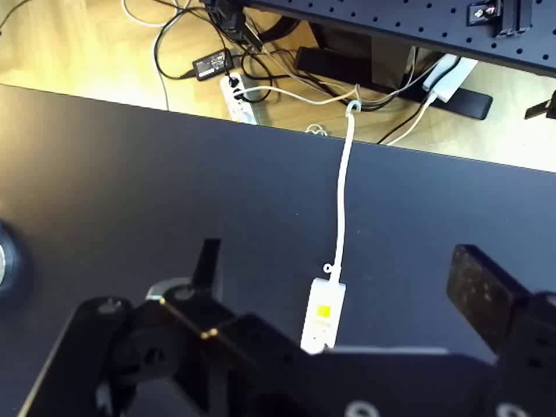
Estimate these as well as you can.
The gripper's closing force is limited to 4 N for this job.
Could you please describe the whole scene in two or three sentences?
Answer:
A dark tabletop fills most of the view, with a white power strip and its cord lying across it and blurry dark gripper parts in the foreground. Beyond the table's edge, a light wood-toned floor holds tangled cables, a black power adapter and more white power strips. At the top right is part of a dark surface with rows of small holes.
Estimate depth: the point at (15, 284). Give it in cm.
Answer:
About 81.8cm.
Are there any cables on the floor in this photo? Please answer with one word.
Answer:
Yes
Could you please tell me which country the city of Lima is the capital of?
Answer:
Peru
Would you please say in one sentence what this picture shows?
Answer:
The picture shows a white power strip on a dark table, seen past a blurry dark gripper, with cables on the floor beyond.
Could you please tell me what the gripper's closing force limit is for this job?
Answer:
The closing force limit is 4 N.
